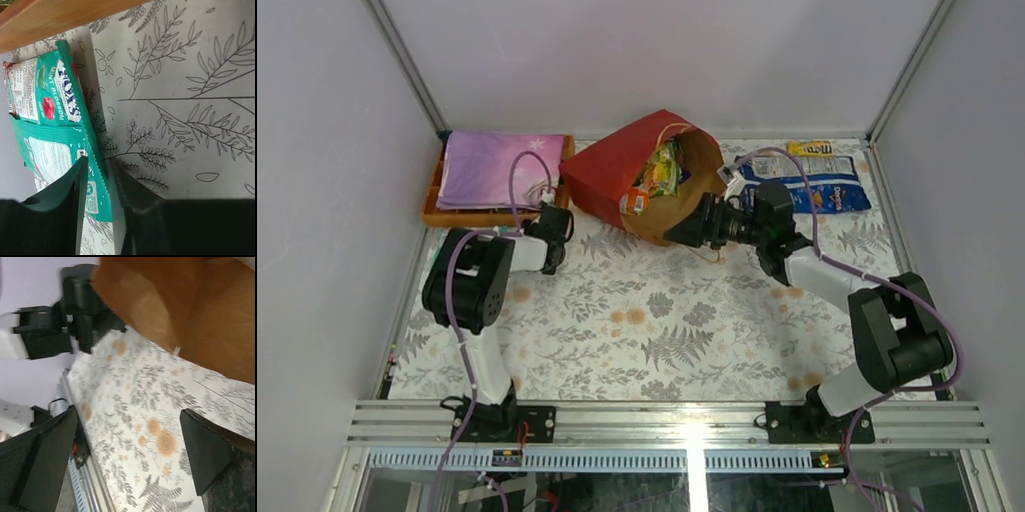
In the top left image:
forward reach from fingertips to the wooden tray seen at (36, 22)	4 cm
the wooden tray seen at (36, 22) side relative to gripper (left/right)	left
